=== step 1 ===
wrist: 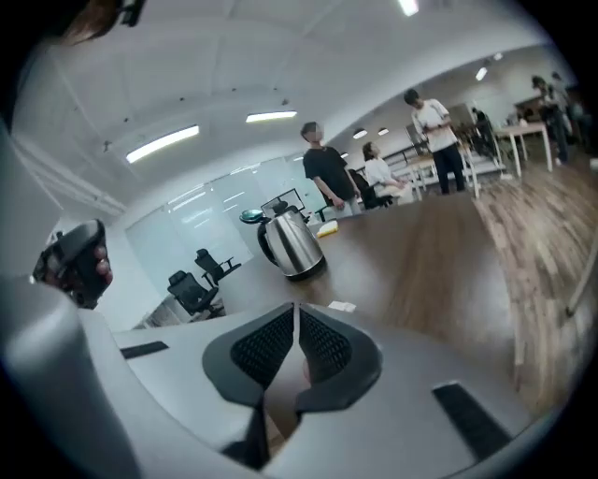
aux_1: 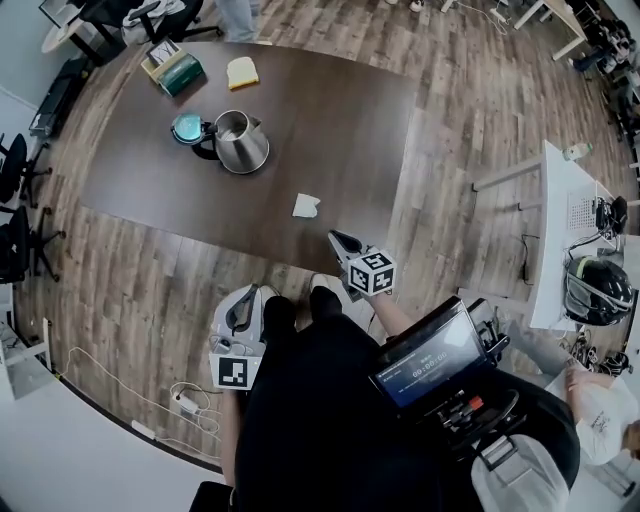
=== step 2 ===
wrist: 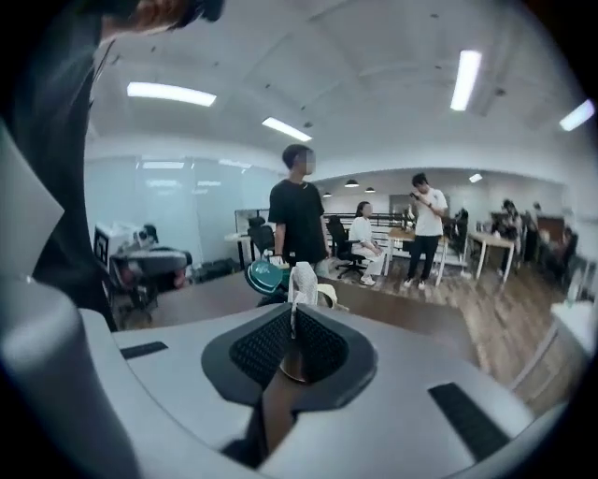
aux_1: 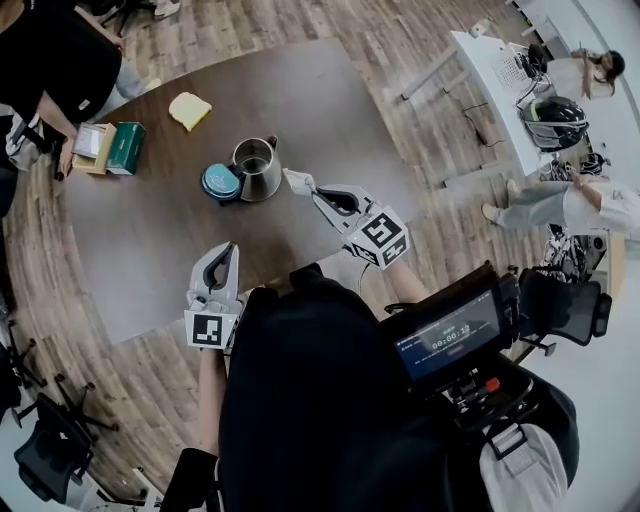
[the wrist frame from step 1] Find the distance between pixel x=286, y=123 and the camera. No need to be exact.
4.0 m, roughly.
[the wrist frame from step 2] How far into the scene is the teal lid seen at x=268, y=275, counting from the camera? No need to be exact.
0.3 m or so.
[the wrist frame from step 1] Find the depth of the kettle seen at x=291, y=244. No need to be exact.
0.4 m, roughly.
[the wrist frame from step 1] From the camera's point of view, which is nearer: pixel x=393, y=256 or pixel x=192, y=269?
Pixel x=393, y=256, it seems.
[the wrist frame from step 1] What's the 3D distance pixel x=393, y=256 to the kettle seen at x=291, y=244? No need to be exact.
I get 0.3 m.
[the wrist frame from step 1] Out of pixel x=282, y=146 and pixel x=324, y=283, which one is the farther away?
It would be pixel x=282, y=146.
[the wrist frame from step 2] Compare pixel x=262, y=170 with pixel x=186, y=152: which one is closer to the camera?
It looks like pixel x=186, y=152 is nearer.
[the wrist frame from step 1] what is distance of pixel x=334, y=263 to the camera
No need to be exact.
Roughly 0.4 m from the viewpoint.
